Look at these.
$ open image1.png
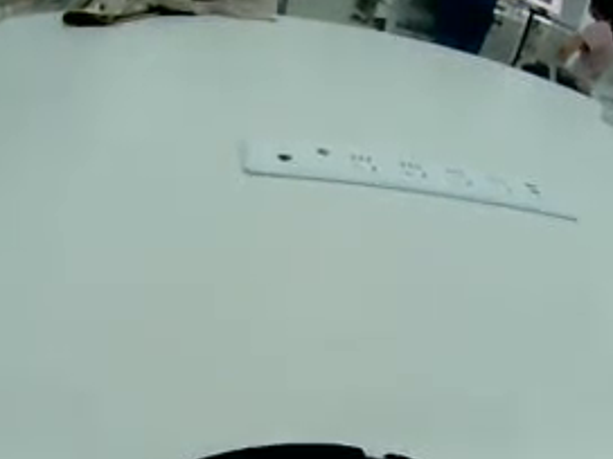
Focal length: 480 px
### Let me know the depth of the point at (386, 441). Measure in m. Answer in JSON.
{"value_m": 0.180}

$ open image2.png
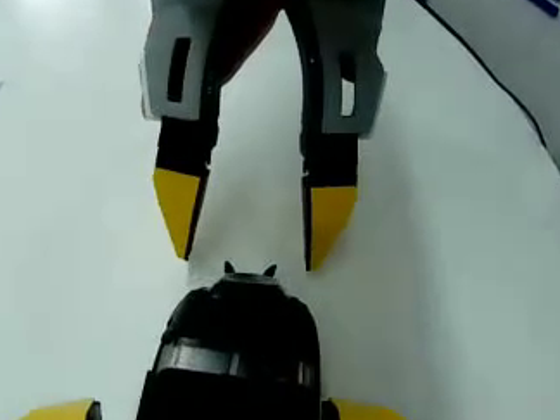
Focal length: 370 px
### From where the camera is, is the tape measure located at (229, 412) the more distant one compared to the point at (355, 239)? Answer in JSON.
{"value": false}

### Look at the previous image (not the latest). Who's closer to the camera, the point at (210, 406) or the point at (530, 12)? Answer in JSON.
{"value": "point at (210, 406)"}

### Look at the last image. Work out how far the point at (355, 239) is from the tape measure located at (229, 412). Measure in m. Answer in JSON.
{"value_m": 0.152}

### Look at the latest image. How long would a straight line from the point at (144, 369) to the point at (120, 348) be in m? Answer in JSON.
{"value_m": 0.016}

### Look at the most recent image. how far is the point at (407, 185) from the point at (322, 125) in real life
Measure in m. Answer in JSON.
{"value_m": 0.116}

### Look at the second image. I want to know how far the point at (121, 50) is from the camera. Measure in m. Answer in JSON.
{"value_m": 0.334}

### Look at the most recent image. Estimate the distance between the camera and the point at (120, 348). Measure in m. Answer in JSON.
{"value_m": 0.154}

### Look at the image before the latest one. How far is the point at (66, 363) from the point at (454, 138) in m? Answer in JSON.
{"value_m": 0.414}

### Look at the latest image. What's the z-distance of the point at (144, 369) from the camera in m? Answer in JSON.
{"value_m": 0.150}

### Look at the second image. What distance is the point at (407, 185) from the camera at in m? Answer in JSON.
{"value_m": 0.240}

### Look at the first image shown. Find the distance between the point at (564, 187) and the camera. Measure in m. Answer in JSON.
{"value_m": 0.445}

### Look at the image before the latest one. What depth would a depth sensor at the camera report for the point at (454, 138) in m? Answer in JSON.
{"value_m": 0.472}

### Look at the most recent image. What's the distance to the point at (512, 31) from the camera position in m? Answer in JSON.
{"value_m": 1.263}

